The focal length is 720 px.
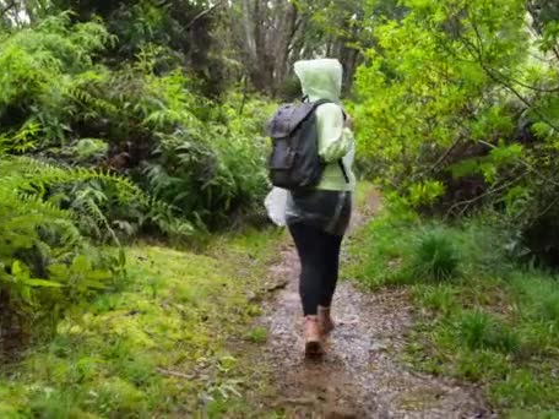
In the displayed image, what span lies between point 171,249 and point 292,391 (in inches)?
123

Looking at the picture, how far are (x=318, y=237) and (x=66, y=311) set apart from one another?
1782 mm

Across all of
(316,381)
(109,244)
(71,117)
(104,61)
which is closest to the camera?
(316,381)

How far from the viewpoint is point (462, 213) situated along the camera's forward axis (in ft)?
31.0

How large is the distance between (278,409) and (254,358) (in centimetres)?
88

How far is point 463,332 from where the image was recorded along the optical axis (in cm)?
549

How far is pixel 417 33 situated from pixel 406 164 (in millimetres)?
2834

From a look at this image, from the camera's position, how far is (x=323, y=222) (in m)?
5.10

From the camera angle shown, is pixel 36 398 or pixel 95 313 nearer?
pixel 36 398

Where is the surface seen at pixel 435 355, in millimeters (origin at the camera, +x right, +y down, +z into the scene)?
(1168, 1095, 5380)

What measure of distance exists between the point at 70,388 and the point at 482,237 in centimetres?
569

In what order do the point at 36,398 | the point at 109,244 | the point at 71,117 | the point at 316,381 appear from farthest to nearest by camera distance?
the point at 71,117, the point at 109,244, the point at 316,381, the point at 36,398

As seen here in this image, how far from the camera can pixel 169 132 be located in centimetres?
871

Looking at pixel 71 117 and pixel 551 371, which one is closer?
pixel 551 371

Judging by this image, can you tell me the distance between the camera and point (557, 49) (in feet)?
17.3

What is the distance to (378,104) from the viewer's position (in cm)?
716

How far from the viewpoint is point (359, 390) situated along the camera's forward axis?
4.77 metres

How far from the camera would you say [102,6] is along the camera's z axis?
11.1 m

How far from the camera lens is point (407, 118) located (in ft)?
23.5

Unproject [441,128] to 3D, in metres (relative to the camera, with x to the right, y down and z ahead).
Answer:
(1.52, -0.77, 6.75)

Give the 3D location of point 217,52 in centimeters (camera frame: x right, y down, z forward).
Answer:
(-106, -271, 1251)

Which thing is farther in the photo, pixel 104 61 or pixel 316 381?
pixel 104 61

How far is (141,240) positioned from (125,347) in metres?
3.00
